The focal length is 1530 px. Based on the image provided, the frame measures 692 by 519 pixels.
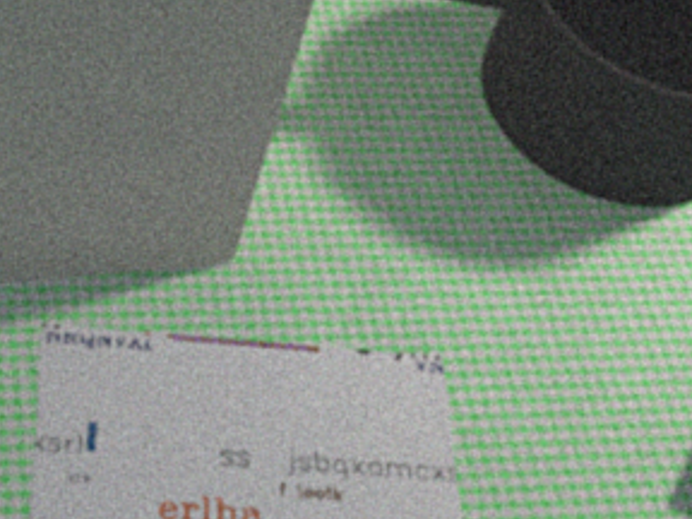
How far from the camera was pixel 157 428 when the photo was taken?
0.747 m

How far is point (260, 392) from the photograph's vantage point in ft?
2.539

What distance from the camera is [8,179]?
70.4cm

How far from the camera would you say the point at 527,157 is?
90.9 cm

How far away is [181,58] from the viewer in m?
0.668

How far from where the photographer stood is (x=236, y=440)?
75.4cm

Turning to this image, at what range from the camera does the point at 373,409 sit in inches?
30.89

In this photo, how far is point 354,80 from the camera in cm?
91.5
